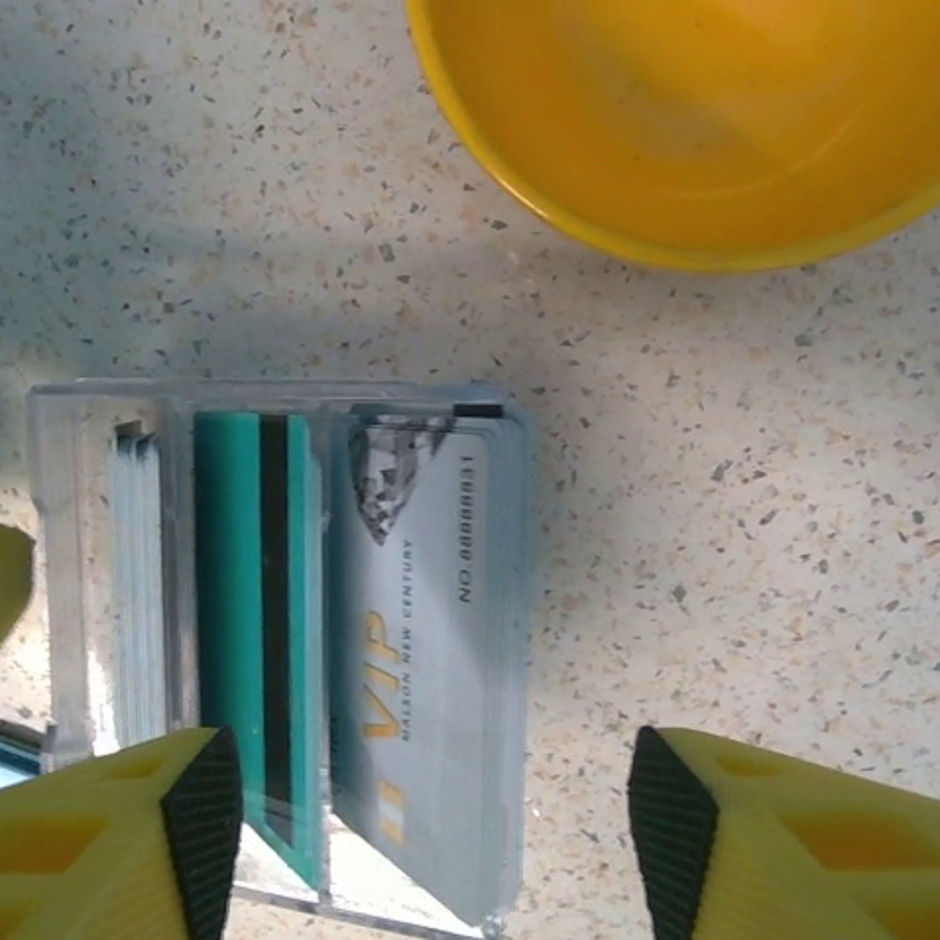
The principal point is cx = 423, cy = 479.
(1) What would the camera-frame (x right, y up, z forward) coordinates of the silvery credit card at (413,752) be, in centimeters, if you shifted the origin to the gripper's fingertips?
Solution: [-0.3, -1.6, 5.0]
